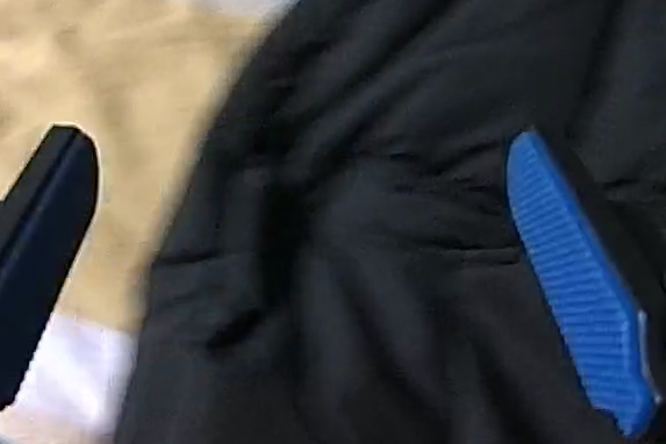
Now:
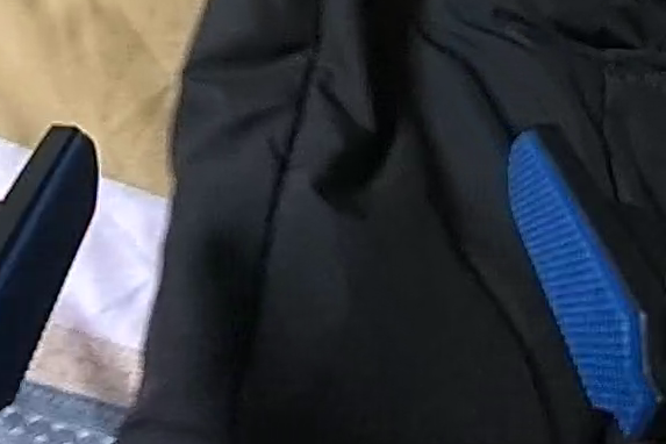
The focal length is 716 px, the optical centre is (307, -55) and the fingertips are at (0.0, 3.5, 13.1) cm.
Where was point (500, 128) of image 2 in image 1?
[355, 312]
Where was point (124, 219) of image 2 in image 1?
[107, 348]
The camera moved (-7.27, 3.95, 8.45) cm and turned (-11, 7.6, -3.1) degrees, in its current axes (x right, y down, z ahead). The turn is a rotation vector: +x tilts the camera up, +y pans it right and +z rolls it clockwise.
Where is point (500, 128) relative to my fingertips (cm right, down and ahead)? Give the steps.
In image 1: (355, 312)
Lens distortion: large, but it mostly cancels out here
Without the rotation = (355, 312) rotated by (11, -7.6, 3.1) degrees = (245, 152)
Parallax in x = 245 − 500 = -255 px
Pixels from centre = 245 − 307 = -62 px
Depth = (focal length × move right − pixels from centre × move ahead) / parallax = (716 × (-7.27) − (-62) × 8.45) / (-255) = (-5205.32 − (-523.9)) / (-255) = -4681.42 / (-255) = 18.4 cm
Right of the camera ≈ 5.2 cm
Down from the camera ≈ 5.0 cm
Offset = (right, down, depth) − fingertips = (5.2, 5.0, 18.4) − (0.0, 3.5, 13.1) = (5.2, 1.5, 5.3) cm
Would closing now pinch that exact spot? no
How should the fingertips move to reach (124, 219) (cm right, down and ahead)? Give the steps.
In image 1: (107, 348)
Lens distortion: too large to triangulate
Depth ≈ 19.8 cm
Right of the camera ≈ -5.5 cm
Down from the camera ≈ 8.2 cm
Offset = (right, down, depth) − fingertips = (-5.5, 8.2, 19.8) − (0.0, 3.5, 13.1) = (-5.5, 4.7, 6.7) cm
Would closing now pinch that exact spot? no
